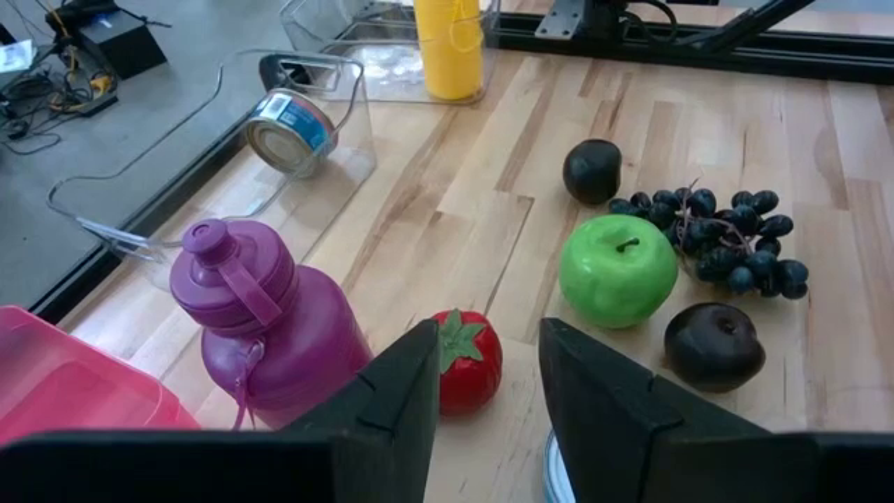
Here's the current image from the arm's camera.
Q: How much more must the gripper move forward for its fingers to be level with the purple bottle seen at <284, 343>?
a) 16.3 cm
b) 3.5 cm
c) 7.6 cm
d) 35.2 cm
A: c)
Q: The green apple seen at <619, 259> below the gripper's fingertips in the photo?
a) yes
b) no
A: b)
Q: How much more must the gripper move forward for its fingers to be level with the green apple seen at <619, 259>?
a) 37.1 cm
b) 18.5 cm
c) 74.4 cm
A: b)
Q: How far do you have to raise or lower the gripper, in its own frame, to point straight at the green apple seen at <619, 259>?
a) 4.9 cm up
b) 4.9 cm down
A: b)
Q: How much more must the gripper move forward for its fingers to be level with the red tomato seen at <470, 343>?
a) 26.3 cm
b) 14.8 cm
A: b)
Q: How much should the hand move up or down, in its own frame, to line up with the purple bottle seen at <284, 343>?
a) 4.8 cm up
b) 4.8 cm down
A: b)
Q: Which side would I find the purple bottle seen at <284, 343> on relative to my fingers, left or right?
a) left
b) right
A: a)
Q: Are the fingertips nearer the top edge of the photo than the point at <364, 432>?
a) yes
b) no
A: a)
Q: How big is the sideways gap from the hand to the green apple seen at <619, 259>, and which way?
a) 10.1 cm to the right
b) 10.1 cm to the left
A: a)
